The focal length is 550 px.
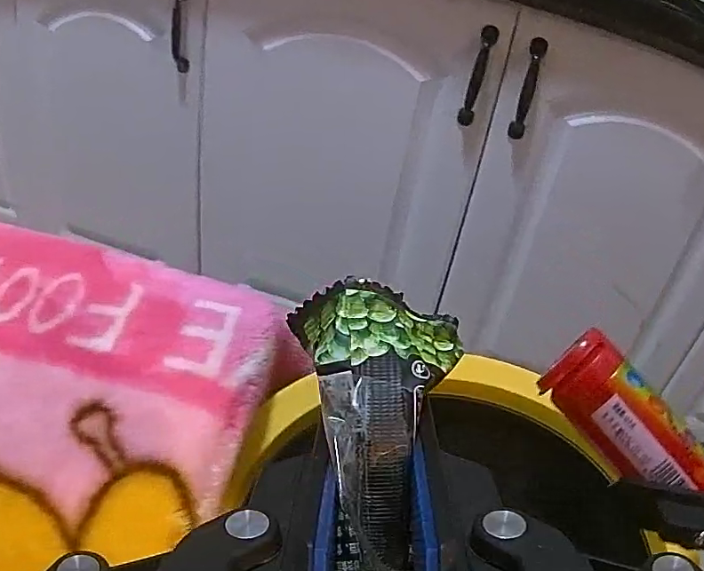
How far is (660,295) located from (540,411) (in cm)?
47.3

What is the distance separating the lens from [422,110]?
0.642 meters

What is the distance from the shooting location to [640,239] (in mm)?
645

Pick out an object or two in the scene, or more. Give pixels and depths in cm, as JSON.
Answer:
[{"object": "yellow-rimmed black bin", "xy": [510, 385], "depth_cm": 33.3}]

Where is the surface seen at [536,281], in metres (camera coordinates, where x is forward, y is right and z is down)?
(0.731, 0.256, -0.005)

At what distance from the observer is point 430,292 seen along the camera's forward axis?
2.610ft

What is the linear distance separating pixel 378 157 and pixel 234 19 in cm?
26.4

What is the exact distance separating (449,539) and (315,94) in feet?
2.175

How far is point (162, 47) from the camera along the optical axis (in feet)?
2.249

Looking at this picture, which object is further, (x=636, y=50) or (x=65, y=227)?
(x=65, y=227)

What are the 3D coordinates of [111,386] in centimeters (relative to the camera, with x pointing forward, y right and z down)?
(22.9, -10.9, 4.5)

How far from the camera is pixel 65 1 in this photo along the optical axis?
2.227 ft

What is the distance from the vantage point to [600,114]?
1.884ft

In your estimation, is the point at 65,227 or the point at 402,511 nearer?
the point at 402,511

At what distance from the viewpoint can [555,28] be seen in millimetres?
536

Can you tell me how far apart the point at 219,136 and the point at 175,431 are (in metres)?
0.605

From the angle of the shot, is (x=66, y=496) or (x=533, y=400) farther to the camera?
(x=533, y=400)

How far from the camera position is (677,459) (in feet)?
0.495
